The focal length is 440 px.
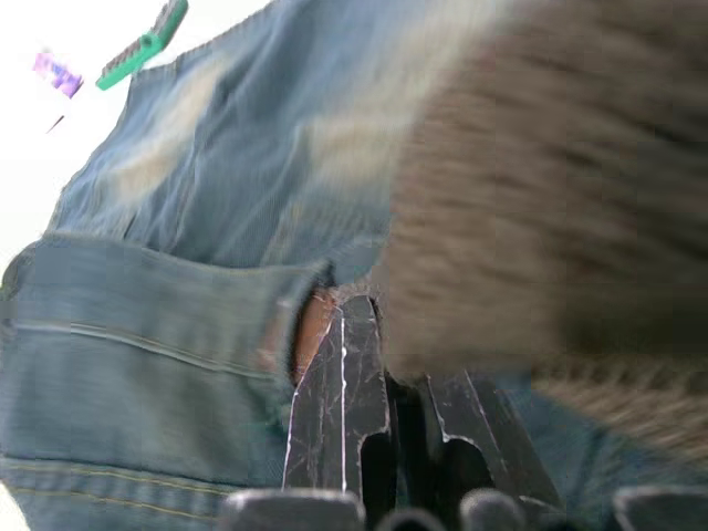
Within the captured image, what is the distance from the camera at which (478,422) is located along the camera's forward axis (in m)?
0.064

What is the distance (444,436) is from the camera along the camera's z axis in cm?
6.1

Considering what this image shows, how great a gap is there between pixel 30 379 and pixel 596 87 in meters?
0.255

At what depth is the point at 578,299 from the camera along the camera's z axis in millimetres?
52

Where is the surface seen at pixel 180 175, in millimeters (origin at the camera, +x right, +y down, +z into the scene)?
(-118, -63, 291)

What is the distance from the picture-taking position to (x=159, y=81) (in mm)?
439

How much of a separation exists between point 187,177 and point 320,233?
0.135 m

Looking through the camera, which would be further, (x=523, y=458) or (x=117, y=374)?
(x=117, y=374)

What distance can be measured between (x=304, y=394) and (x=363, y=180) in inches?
5.40

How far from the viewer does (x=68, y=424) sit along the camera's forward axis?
0.183 m

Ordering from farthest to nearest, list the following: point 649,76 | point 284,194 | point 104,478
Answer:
point 284,194 → point 104,478 → point 649,76

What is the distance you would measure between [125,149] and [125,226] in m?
0.130

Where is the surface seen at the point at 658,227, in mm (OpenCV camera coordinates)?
(33, -5, 47)

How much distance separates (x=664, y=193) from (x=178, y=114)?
15.01 inches

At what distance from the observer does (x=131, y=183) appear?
0.339 m

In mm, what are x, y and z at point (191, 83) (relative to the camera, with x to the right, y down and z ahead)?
(-144, -164, 379)

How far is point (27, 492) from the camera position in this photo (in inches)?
7.30

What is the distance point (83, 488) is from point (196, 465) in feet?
0.158

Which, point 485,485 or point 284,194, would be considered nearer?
point 485,485

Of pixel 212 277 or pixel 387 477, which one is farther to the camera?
pixel 212 277

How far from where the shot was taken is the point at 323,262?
17.4cm

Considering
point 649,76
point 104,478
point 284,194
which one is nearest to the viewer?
point 649,76

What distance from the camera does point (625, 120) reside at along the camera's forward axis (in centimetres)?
4.6
